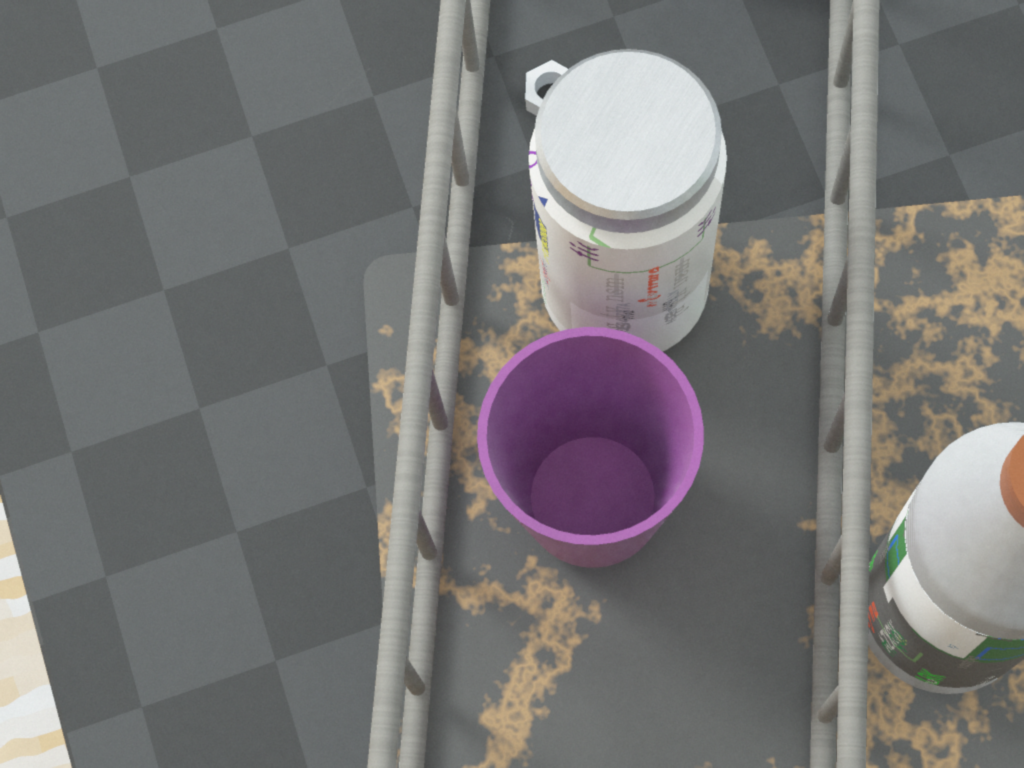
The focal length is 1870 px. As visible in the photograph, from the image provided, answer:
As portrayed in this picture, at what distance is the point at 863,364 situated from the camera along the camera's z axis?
597mm

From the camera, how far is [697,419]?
599 mm

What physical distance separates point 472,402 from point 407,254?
0.213 ft

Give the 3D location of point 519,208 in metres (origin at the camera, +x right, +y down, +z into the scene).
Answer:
(0.003, -0.068, 0.720)

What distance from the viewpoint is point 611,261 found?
0.597m

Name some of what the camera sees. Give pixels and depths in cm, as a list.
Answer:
- cup (590, 442): 68.4 cm

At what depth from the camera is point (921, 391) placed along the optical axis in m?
0.688

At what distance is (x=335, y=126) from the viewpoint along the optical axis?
73.5 centimetres

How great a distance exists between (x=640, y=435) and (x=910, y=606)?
0.420 feet

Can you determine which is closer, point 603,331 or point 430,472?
point 603,331

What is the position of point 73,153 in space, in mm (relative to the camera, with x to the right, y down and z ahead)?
(-173, -91, 737)

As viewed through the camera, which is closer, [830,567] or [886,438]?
[830,567]

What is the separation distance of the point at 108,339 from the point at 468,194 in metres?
0.148

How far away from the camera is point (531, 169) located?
23.40 inches

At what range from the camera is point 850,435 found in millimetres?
591

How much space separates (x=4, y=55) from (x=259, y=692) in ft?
0.921

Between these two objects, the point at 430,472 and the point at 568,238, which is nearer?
the point at 568,238

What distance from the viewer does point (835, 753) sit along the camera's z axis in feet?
2.111
